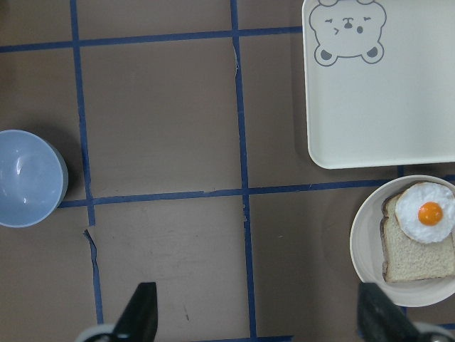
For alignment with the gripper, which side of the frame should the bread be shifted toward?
left

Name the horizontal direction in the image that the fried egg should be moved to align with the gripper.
left

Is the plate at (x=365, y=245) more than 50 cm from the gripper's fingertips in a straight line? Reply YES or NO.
NO

